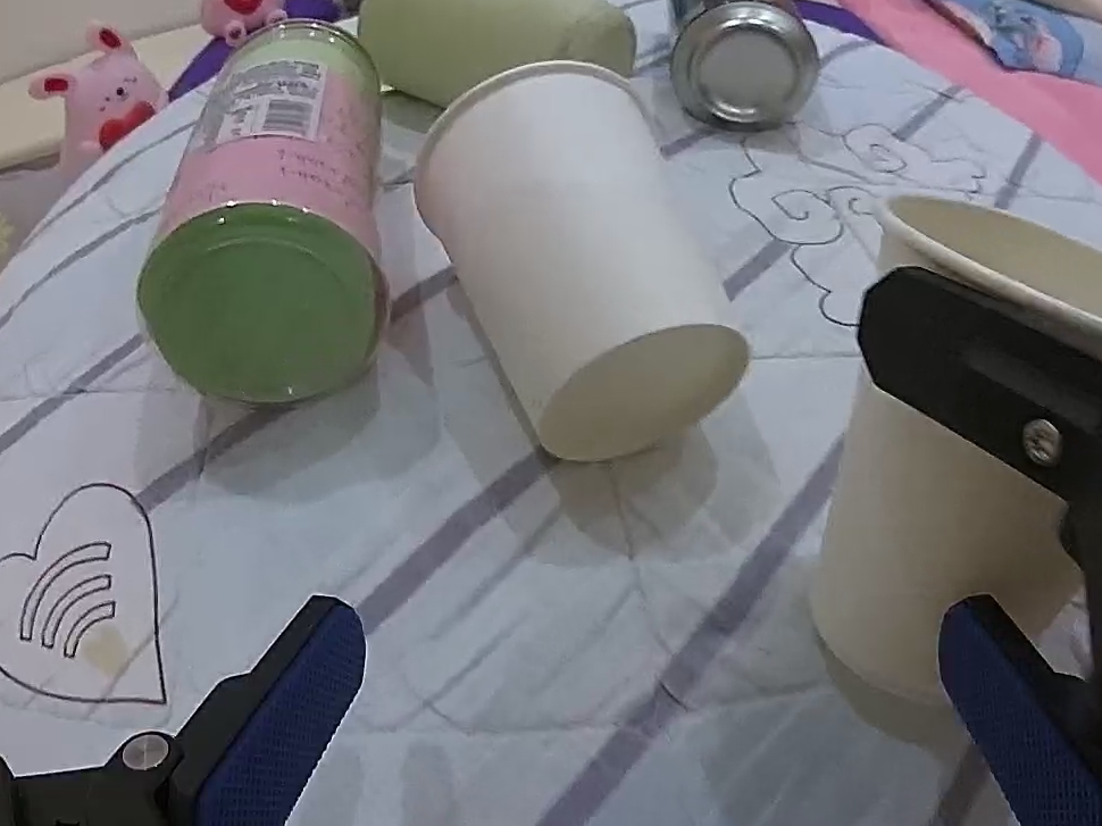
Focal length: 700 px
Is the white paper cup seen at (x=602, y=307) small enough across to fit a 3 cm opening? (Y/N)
N
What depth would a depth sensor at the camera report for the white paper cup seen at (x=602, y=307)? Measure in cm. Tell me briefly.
14.2 cm or so.
